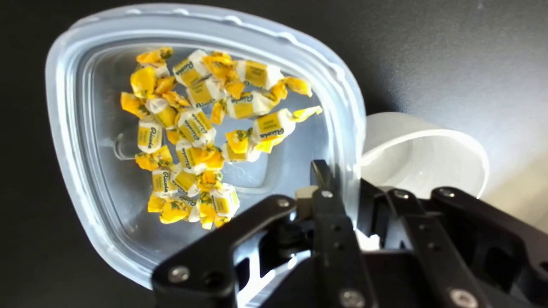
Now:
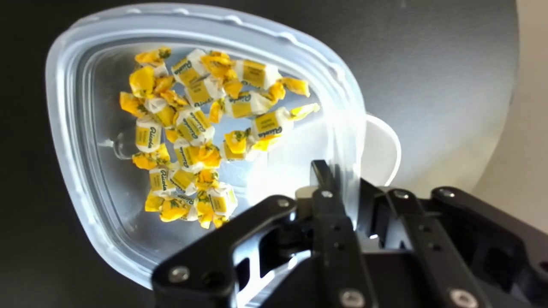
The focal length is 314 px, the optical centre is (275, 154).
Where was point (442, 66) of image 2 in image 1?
[522, 70]
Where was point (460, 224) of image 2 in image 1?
on the gripper
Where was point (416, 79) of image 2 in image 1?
[493, 86]
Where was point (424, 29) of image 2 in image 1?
[504, 29]
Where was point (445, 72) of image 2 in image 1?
[526, 75]
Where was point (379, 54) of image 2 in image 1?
[451, 60]
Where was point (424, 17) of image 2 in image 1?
[505, 16]
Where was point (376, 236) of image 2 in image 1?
on the gripper
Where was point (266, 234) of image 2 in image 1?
on the gripper
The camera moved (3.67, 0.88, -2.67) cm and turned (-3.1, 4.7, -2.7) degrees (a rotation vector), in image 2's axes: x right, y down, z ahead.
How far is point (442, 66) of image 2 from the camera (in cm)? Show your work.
Same point in image 1: (522, 70)
Lens distortion: small
Corrected for the turn = (522, 70) rotated by (3.1, -4.7, 2.7) degrees = (490, 68)
Shift in x = 490 - 442 = 48 px
Pixels from centre = 490 - 275 = 215 px
Depth = (focal length × move right - pixels from centre × move ahead) / shift = (314 × 3.67 - 215 × (-2.67)) / 48 = (1152.38 - (-574.05)) / 48 = 1726.43 / 48 = 36.0 cm
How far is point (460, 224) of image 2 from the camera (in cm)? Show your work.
Same point in image 1: it moves with the camera, so can't triangulate
Estimated depth ≈ 11.1 cm
